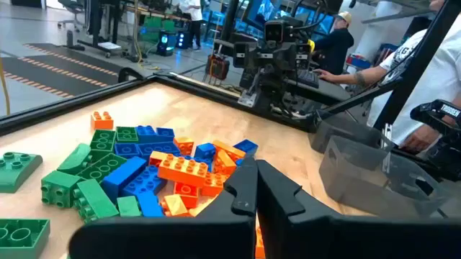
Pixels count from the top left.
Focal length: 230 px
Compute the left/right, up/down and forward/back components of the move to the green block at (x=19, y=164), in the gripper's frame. left by 264 millimeters; down by 75 millimeters; forward by 147 millimeters
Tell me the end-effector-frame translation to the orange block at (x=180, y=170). left by 80 millimeters; down by 99 millimeters; forward by 179 millimeters
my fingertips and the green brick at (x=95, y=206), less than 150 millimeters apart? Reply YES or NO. NO
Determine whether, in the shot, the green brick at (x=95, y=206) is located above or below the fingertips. below
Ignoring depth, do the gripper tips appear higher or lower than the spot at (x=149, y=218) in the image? higher
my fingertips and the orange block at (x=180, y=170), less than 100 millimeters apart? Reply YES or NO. NO
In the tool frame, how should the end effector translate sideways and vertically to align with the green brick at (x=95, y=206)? left by 150 millimeters; down by 96 millimeters
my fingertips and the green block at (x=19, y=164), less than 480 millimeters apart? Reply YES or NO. YES
